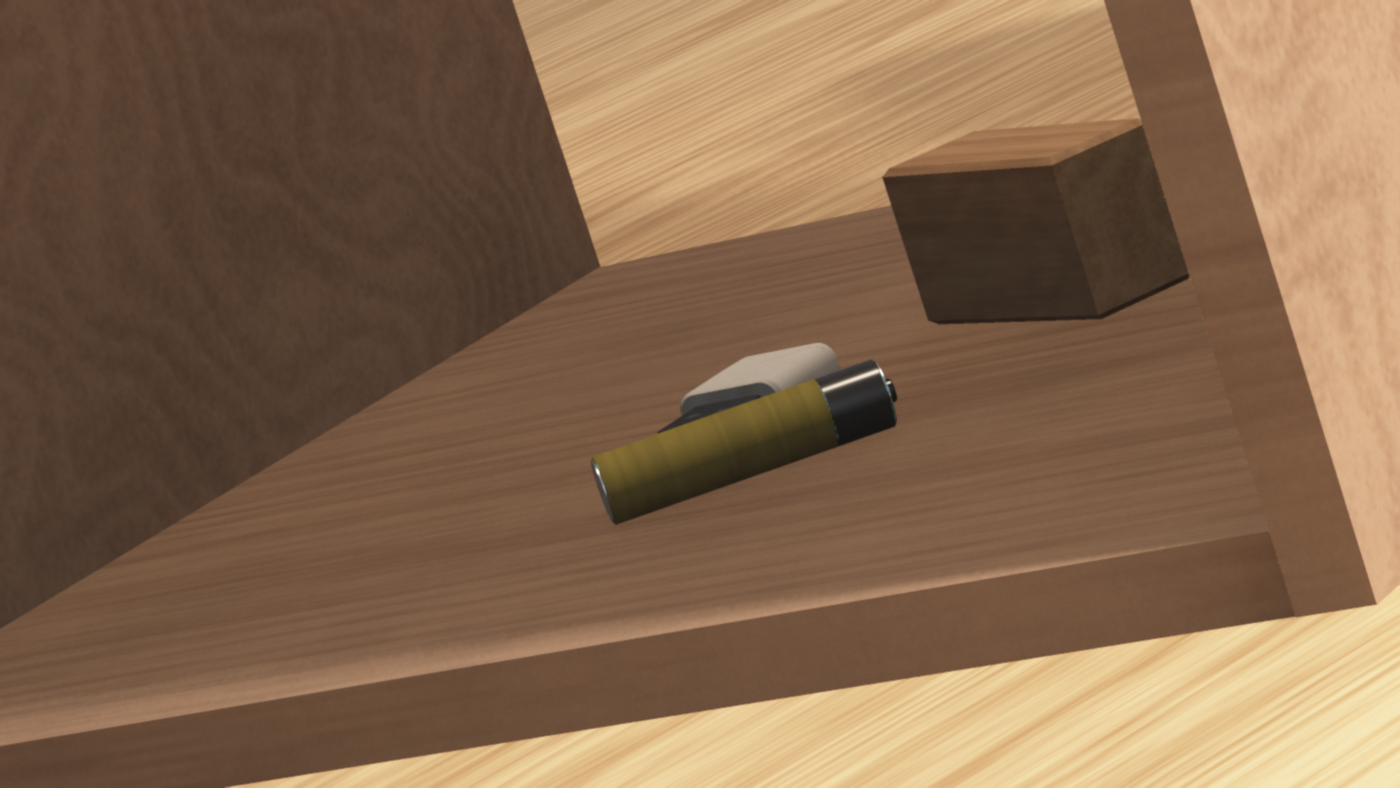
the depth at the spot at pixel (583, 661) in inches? ~31.7 inches
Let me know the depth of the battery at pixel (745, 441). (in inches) ~34.3 inches
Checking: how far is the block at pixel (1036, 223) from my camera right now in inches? ~35.8 inches
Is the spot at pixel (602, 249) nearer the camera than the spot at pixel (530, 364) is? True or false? false
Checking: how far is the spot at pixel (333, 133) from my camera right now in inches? ~41.0 inches
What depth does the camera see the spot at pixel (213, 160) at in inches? ~39.8 inches
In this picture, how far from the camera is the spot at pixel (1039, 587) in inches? ~30.2 inches
